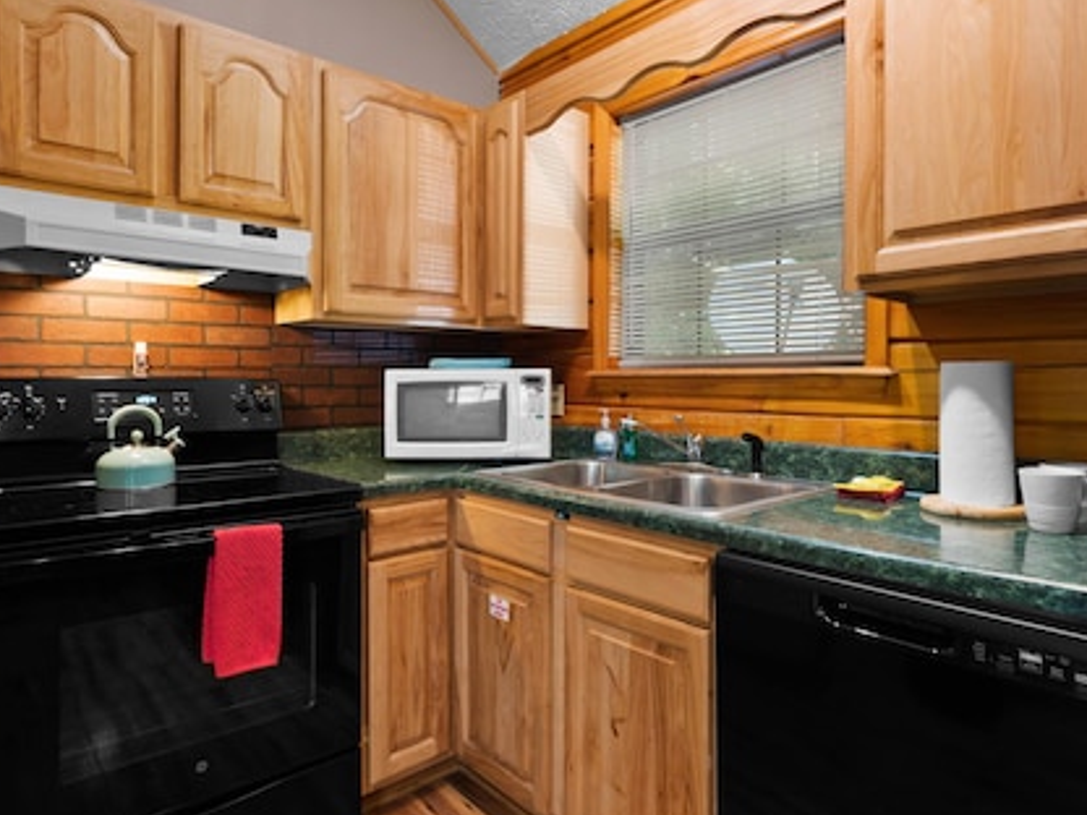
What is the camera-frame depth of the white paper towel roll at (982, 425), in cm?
151.8
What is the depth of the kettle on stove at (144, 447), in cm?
192.6
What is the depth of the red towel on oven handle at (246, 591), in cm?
170.7
